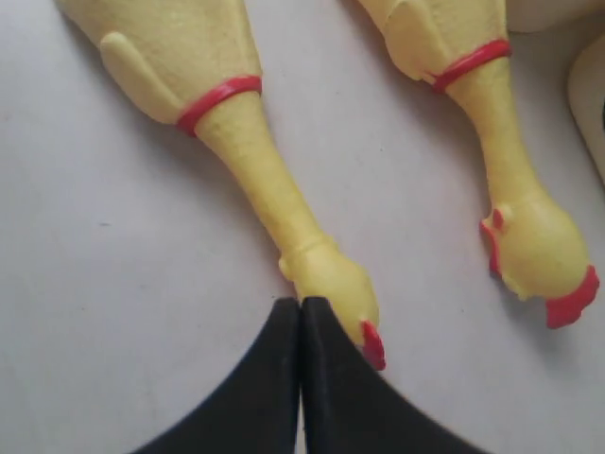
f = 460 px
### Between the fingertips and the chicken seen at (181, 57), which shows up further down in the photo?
the fingertips

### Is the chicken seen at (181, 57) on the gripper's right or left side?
left

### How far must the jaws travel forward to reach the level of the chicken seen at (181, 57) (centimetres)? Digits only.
13.4

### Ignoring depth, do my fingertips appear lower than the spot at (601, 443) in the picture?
no

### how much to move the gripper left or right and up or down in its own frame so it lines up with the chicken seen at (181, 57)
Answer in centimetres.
5.5 left, 6.1 up

